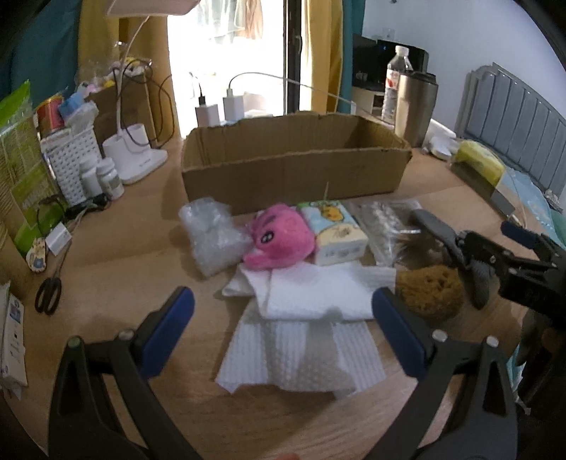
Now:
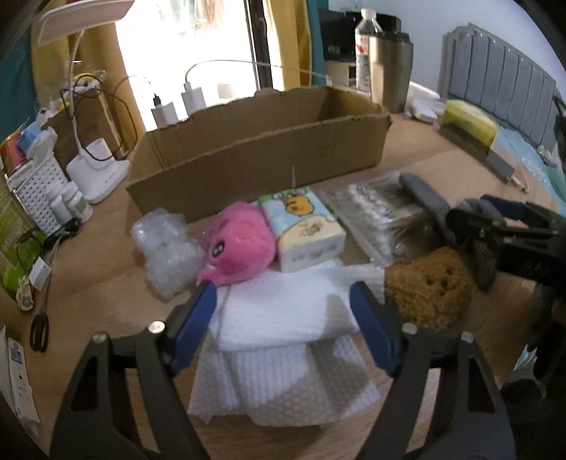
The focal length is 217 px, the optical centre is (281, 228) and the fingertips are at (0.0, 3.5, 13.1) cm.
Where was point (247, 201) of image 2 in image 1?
[287, 204]
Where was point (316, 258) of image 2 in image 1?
[343, 256]
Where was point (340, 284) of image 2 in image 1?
[360, 280]
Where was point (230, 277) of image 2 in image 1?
[275, 261]
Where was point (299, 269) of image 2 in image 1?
[329, 265]
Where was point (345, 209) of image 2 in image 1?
[365, 219]
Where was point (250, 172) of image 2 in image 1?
[293, 181]
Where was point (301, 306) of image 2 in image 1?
[330, 293]
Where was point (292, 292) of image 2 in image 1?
[324, 281]
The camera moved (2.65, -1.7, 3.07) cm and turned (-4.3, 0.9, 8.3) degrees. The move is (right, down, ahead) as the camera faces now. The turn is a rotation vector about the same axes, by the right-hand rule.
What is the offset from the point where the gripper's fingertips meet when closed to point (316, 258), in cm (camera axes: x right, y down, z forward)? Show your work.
Same point in image 1: (343, 256)
Lens distortion: small
Without the rotation = (343, 256) rotated by (4.3, -0.9, -8.3) degrees = (341, 231)
Shift in y = 231 - 258 = -27 px
Pixels from centre = 231 - 228 = 3 px
Depth = (focal length * move down - pixels from centre * move ahead) / shift = (217 * (-1.7) - 3 * 3.07) / (-27) = (-368.9 - 9.21) / (-27) = -378.11 / (-27) = 14.0 cm
Right of the camera = (x - centre x) * depth / focal length = (316 - 281) * 14.0 / 217 = 2.3 cm
Down from the camera = (y - centre y) * depth / focal length = (258 - 228) * 14.0 / 217 = 1.9 cm
Offset = (right, down, depth) - fingertips = (2.3, 1.9, 14.0) - (0.0, 3.5, 13.1) = (2.3, -1.6, 0.9) cm
If I closed now, would that point be between the fingertips? maybe
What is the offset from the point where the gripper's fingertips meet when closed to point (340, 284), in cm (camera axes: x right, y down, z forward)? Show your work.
Same point in image 1: (360, 280)
Lens distortion: small
Without the rotation = (360, 280) rotated by (4.3, -0.9, -8.3) degrees = (361, 251)
Shift in y = 251 - 284 = -33 px
Pixels from centre = 251 - 228 = 23 px
Depth = (focal length * move down - pixels from centre * move ahead) / shift = (217 * (-1.7) - 23 * 3.07) / (-33) = (-368.9 - 70.61) / (-33) = -439.51 / (-33) = 13.3 cm
Right of the camera ≈ 3.8 cm
Down from the camera ≈ 3.6 cm
Offset = (right, down, depth) - fingertips = (3.8, 3.6, 13.3) - (0.0, 3.5, 13.1) = (3.8, 0.1, 0.2) cm
If I closed now, would that point be between the fingertips? maybe
